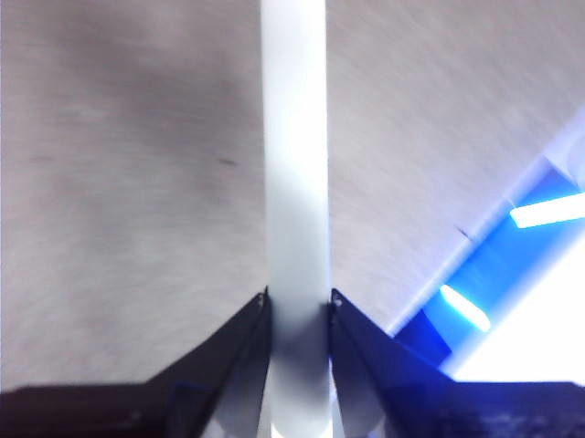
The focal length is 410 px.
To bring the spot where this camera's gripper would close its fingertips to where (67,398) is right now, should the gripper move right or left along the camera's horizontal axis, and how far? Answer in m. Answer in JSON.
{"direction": "left", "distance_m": 0.031}

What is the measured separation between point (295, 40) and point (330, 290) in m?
0.069

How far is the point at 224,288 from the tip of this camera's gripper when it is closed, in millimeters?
145

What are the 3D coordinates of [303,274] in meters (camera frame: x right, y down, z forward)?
(0.001, 0.015, 0.115)

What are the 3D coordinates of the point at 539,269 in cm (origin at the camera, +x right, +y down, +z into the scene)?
(16.3, 3.4, 28.2)

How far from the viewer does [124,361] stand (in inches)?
10.73

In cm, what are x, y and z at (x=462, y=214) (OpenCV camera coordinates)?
(10.3, -0.3, 26.2)

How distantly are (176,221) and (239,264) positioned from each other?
50 millimetres

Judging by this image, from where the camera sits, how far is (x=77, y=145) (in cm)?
27.6

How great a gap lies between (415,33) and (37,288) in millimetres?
297

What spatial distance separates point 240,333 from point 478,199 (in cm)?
20.9

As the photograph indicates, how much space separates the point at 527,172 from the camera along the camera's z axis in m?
0.260

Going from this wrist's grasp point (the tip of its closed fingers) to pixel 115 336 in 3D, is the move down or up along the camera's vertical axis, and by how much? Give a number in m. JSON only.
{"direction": "down", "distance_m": 0.050}

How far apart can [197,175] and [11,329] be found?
0.534ft

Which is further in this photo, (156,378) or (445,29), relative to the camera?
(445,29)

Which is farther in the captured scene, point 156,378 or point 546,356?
point 546,356

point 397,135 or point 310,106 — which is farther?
point 397,135

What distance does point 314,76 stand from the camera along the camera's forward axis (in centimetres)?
11.0

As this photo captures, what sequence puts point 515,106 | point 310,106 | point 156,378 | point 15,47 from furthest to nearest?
1. point 15,47
2. point 515,106
3. point 310,106
4. point 156,378

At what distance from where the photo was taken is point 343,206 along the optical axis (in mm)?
265

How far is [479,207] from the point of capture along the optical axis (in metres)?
0.261

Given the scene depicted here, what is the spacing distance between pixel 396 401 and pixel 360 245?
0.196 metres

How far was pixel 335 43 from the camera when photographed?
0.267 m

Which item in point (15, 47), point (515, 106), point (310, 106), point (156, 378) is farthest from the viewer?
point (15, 47)

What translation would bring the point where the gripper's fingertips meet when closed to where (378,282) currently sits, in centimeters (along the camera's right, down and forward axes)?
(5.1, 1.3, 13.1)

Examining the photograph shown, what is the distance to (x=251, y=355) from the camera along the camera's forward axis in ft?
0.330

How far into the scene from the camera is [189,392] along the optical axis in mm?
64
